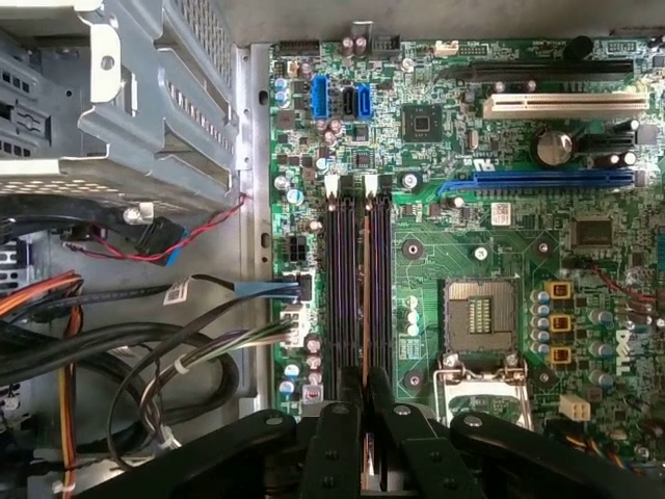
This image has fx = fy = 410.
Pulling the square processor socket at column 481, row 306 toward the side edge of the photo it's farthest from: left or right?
left
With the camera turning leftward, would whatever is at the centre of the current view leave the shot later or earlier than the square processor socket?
later
